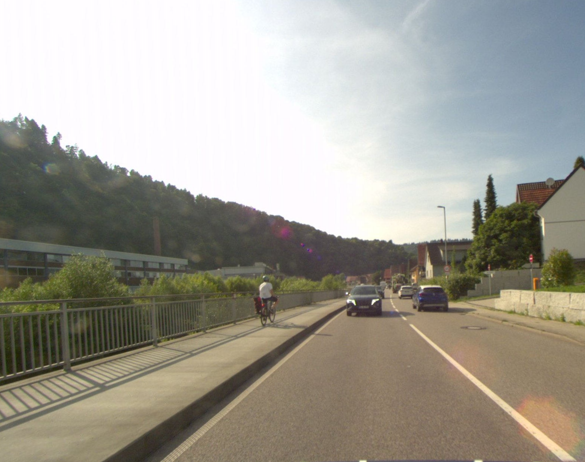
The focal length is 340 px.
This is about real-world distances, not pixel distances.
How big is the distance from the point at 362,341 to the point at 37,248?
68.1 meters

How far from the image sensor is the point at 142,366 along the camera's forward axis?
7.19 meters

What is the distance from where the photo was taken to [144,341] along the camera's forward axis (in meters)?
8.38

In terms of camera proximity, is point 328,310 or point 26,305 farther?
point 26,305

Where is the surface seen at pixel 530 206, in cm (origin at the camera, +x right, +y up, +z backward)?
(2095, 246, -2738)

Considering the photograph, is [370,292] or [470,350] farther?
[370,292]

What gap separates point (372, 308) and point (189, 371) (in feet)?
42.5

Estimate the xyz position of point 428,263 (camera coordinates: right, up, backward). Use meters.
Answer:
(27.03, -6.21, -64.33)

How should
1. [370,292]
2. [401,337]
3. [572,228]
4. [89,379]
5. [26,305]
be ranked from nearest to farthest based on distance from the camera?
[89,379] < [401,337] < [370,292] < [572,228] < [26,305]

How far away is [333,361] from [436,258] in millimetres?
57406

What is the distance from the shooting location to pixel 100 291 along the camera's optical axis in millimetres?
40100

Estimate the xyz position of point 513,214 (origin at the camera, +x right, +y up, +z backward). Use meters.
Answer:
(19.51, 1.68, -27.60)

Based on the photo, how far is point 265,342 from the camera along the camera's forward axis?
370 inches

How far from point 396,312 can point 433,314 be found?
2.66 m

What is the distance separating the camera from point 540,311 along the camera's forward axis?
1144cm

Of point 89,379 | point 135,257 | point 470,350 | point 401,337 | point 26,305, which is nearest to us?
point 89,379

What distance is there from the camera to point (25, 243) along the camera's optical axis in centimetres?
6226

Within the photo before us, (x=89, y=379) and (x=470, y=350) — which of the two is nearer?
(x=89, y=379)

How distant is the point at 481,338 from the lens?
30.4 feet

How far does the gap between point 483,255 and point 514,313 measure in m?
15.3

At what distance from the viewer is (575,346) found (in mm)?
7083

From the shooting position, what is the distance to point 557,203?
24297mm

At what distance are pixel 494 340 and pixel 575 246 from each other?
21893 mm
